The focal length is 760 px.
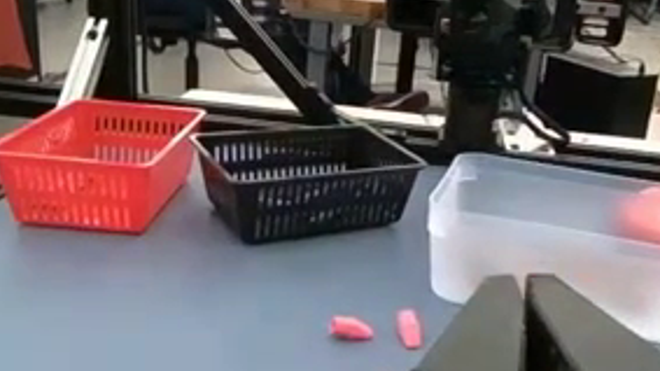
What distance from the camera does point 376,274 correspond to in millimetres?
507

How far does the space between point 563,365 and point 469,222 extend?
392mm

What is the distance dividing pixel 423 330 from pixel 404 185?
0.548 feet

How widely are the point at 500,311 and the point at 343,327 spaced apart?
350mm

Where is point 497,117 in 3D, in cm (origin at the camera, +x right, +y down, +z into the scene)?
(17.1, -6.8, 75.2)

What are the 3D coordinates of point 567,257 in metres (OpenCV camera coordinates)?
(0.146, 0.044, 0.448)

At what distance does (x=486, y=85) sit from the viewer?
717mm

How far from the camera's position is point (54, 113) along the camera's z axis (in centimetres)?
64.8

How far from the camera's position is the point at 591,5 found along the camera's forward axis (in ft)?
1.923

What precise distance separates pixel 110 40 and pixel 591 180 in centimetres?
50.3

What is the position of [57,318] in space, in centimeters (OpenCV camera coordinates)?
(-14.6, 7.3, 43.6)

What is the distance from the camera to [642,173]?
760mm

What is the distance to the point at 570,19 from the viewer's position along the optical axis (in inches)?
22.05

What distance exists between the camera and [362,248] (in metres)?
0.549

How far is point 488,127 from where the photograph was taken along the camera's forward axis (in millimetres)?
742

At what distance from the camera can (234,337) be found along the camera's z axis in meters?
0.427
